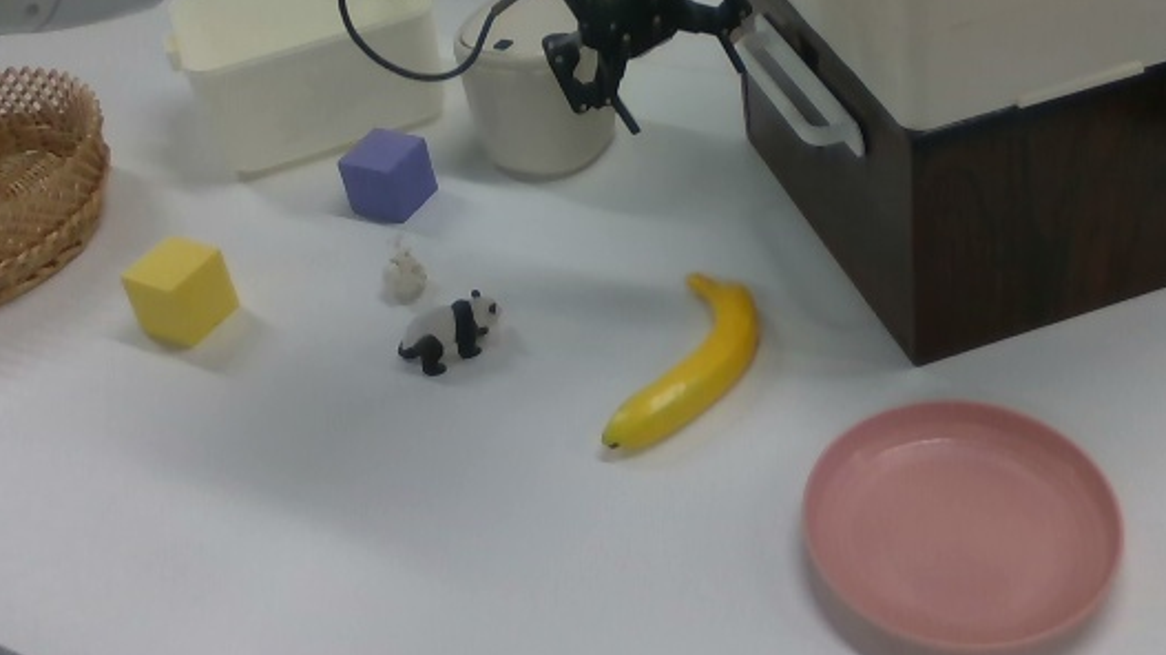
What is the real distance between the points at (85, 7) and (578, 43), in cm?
40.9
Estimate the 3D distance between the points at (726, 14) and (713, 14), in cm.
1.5
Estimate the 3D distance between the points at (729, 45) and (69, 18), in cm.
50.0
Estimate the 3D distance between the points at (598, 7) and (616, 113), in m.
0.115
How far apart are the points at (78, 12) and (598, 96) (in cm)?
44.3
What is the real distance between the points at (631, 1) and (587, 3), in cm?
3.0
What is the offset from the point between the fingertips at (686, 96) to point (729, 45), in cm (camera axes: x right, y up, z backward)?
2.9, 3.7, 3.1
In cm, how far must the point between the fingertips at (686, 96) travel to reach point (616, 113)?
5.8
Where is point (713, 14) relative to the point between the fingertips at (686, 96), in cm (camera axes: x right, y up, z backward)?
1.8, 6.0, 3.0
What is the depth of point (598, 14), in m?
0.921
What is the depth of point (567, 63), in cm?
96.2
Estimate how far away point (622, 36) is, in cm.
95.1
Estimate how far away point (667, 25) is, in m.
0.956
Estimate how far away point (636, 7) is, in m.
0.919
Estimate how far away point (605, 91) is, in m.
0.985
